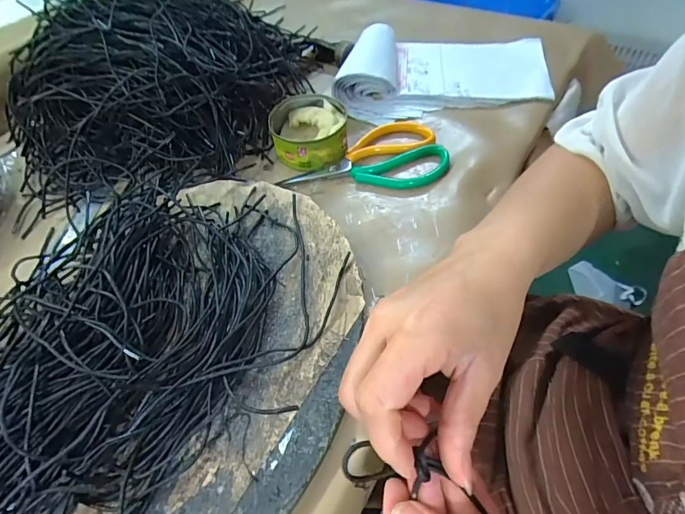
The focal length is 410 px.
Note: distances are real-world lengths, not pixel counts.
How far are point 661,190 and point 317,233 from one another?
0.252 metres

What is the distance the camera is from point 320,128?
0.431m

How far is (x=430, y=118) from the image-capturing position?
0.476 meters

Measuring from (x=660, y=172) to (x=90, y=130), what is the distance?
495mm

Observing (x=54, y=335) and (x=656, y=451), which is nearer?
(x=656, y=451)

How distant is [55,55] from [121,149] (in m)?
0.100

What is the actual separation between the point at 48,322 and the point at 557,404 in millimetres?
392

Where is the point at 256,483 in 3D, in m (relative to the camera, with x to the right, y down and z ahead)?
(-0.053, 0.141, 0.257)

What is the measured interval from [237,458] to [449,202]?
11.01 inches

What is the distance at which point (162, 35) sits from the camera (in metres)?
0.389

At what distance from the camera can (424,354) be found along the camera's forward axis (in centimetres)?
17.8

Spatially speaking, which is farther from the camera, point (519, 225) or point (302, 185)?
point (302, 185)

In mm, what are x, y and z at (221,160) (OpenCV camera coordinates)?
(-122, -97, 417)

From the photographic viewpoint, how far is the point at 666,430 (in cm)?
24.7

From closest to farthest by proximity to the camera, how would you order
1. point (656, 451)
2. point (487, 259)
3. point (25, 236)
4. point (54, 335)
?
point (487, 259), point (656, 451), point (54, 335), point (25, 236)

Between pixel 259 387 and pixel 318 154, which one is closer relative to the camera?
pixel 259 387

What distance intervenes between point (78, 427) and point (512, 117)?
1.609 feet

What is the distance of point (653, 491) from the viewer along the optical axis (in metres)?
0.244

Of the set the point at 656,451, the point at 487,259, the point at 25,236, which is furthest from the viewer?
the point at 25,236

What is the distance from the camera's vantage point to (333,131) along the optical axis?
16.35 inches

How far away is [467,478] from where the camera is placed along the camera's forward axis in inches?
7.39

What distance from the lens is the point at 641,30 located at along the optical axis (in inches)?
44.01

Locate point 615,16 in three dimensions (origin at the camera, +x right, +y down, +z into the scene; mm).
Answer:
(726, -639, 1100)
